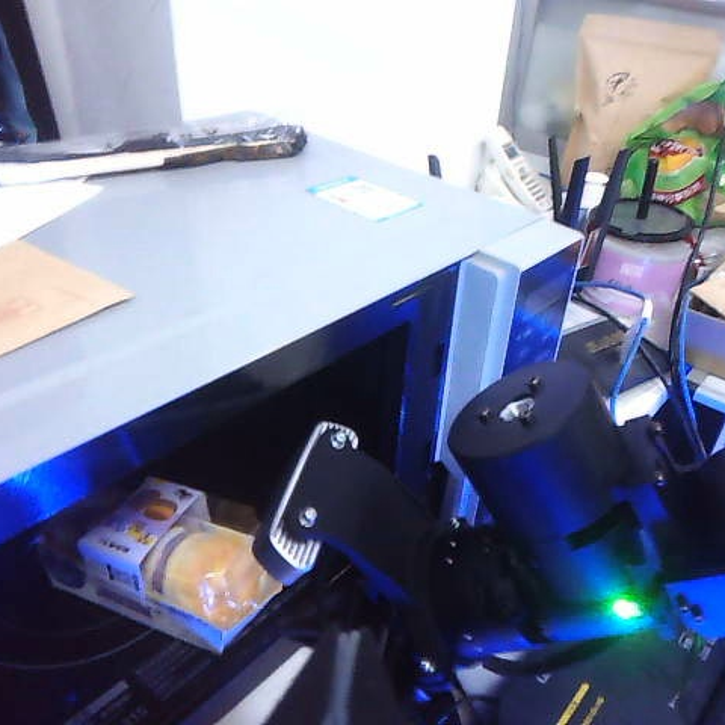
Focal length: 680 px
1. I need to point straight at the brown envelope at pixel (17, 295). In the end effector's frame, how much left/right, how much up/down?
6.5 inches left, 1.5 inches down
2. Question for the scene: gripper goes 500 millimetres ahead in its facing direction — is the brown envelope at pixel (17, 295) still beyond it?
no
